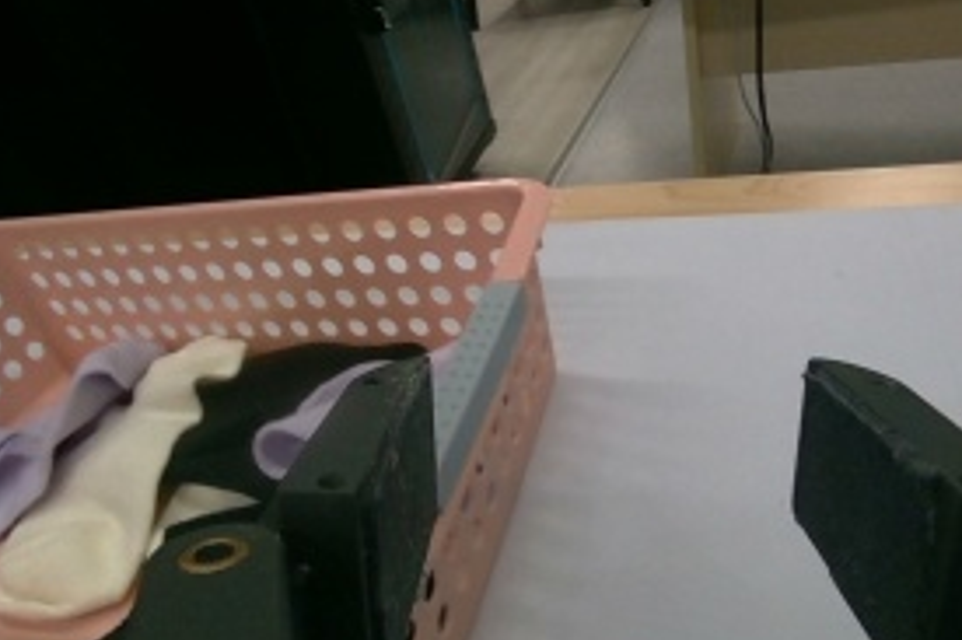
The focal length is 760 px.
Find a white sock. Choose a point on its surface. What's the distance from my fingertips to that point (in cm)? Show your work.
Where the fingertips would meet: pixel (618, 421), depth ≈ 11.2 cm
White sock: pixel (68, 564), depth ≈ 27.4 cm
Forward = object depth - fingertip depth = 27.4 - 11.2 = 16.2 cm
Right of the fingertips ≈ -18.6 cm
Down from the fingertips ≈ 6.2 cm
Distance = √(forward² + right² + down²) = √(16.2² + (-18.6)² + 6.2²) = 25.4 cm
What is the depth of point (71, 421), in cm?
30.8
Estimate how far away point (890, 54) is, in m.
1.331
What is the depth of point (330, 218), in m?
0.300
